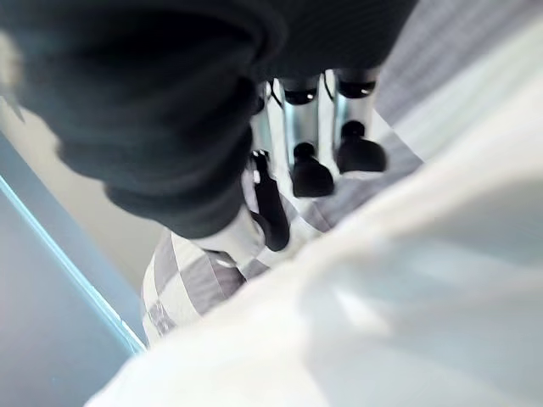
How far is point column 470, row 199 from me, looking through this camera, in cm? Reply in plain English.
Point column 470, row 199 has a depth from the camera of 15.4 cm.

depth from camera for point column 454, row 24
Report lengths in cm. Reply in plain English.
The depth of point column 454, row 24 is 20.5 cm.

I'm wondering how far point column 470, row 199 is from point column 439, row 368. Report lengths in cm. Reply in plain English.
Point column 439, row 368 and point column 470, row 199 are 9.7 cm apart.

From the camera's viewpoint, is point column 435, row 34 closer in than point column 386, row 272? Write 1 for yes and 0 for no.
0

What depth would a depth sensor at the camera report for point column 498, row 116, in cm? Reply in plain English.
Point column 498, row 116 appears at a camera distance of 19.6 cm.

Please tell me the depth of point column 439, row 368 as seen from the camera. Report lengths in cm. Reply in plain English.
The depth at point column 439, row 368 is 11.0 cm.

